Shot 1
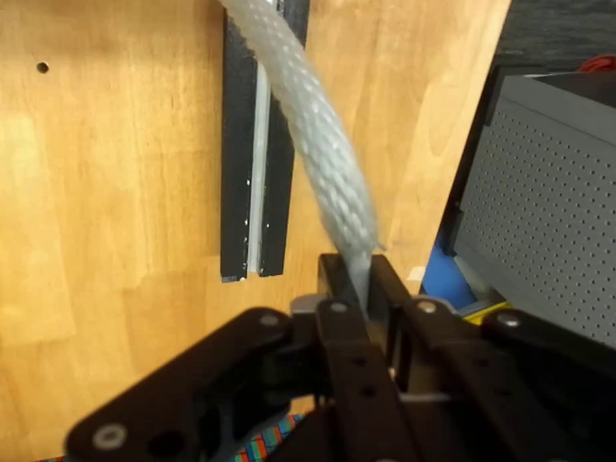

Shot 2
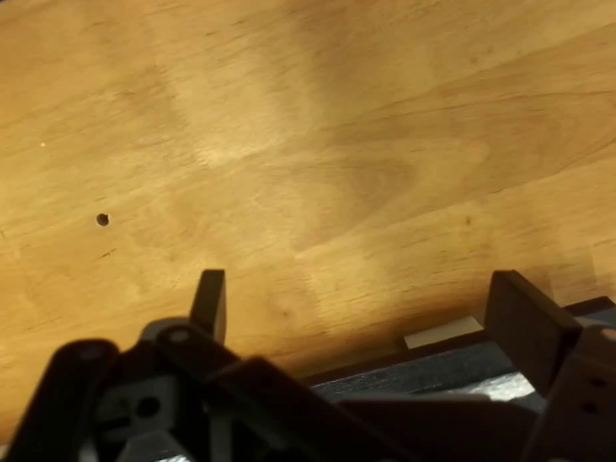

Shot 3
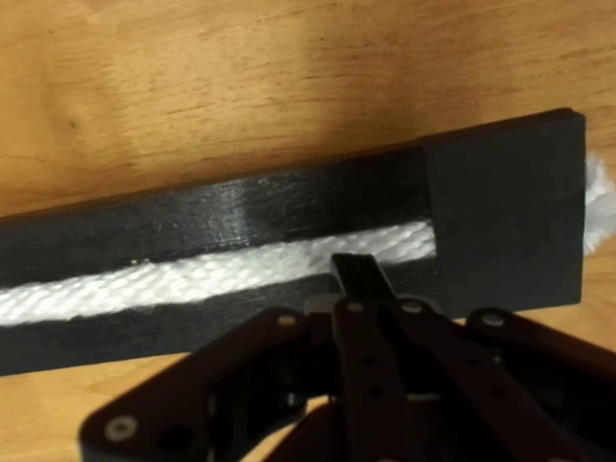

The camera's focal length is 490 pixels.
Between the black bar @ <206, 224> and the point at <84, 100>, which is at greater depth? the point at <84, 100>
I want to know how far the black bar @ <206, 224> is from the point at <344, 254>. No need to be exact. 51 millimeters
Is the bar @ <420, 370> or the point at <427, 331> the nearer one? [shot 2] the bar @ <420, 370>
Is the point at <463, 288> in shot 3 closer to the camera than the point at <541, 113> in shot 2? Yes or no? yes
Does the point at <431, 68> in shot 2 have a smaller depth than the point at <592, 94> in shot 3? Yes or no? no
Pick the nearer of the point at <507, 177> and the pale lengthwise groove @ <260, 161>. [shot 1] the pale lengthwise groove @ <260, 161>
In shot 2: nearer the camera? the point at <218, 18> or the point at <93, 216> the point at <218, 18>
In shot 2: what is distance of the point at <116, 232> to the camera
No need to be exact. 347 millimeters
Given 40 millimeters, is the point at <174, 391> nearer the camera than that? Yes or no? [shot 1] no
